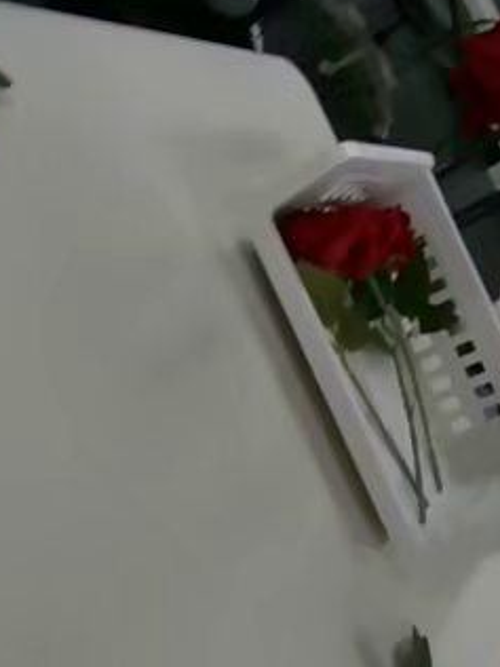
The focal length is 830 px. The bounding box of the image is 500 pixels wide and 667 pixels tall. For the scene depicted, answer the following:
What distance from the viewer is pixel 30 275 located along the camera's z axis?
0.518 metres

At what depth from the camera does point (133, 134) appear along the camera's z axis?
0.691m

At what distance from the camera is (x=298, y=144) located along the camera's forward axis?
3.176 feet

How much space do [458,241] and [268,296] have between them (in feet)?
0.853

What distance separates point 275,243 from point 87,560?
0.361 m

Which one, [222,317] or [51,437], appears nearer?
[51,437]

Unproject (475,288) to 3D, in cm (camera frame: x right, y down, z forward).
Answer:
(23.7, -4.6, 91.2)

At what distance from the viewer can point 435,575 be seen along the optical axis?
2.631 ft

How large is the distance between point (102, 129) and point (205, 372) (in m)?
0.205

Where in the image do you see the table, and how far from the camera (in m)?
[95,503], 0.476 m

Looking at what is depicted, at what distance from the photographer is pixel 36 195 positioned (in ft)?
1.826

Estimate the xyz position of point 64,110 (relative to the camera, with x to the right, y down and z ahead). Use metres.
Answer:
(-0.138, -0.163, 0.624)

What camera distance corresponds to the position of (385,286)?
0.858 meters

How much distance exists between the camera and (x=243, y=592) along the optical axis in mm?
554

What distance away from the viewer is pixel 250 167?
0.839 meters

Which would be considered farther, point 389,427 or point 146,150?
point 389,427

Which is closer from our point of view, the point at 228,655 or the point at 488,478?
the point at 228,655

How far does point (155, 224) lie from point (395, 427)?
0.343 metres
